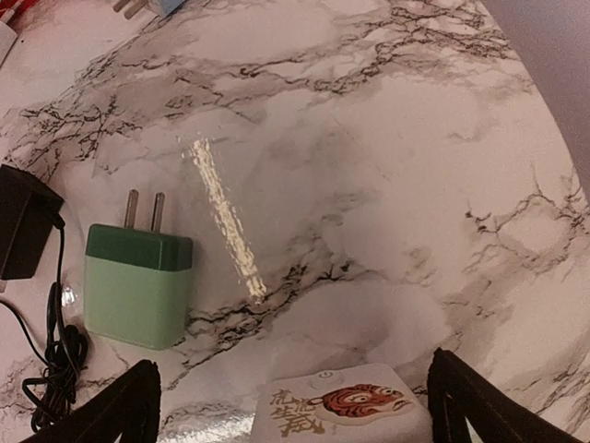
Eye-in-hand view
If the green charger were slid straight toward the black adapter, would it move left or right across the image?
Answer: left
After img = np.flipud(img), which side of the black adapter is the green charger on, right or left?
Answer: right
